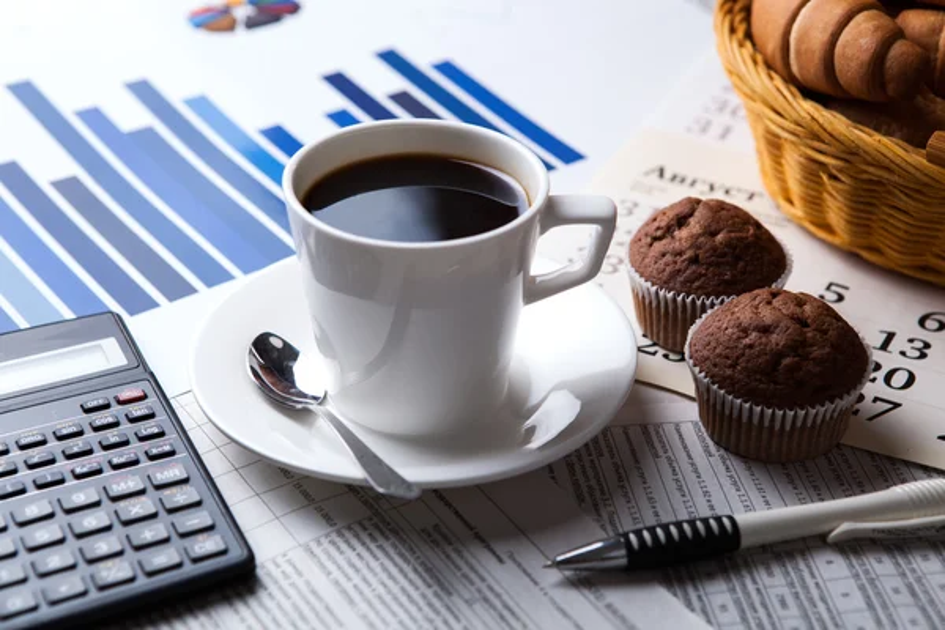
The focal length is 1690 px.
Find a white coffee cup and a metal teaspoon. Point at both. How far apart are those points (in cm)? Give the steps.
White coffee cup: at (427, 290), depth ≈ 49.9 cm
Metal teaspoon: at (289, 394), depth ≈ 53.8 cm
Offset in the image plane ≈ 5.6 cm
Depth offset = 53.8 − 49.9 = 3.9 cm
Distance = √(offset in the image plane² + depth offset²) = √(5.6² + 3.9²) = 6.8 cm
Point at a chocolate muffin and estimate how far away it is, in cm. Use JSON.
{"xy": [777, 374], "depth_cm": 53.1}
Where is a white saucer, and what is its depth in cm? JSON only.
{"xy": [496, 448], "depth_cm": 52.1}
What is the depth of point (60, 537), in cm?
48.7
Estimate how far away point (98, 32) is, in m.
0.788
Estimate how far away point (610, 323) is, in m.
0.575
